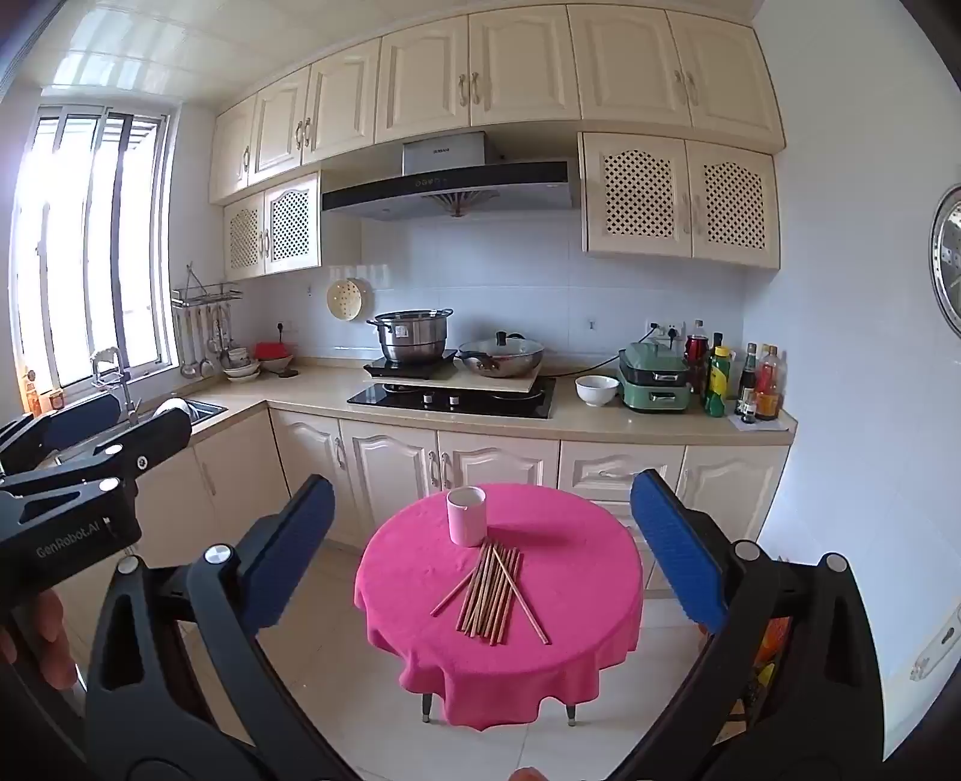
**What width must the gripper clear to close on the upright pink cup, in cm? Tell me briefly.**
Something like 7.8 cm.

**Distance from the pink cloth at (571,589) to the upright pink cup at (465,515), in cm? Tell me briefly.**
Best guess: 25.8 cm.

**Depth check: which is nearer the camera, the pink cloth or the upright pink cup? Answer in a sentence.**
The pink cloth is closest.

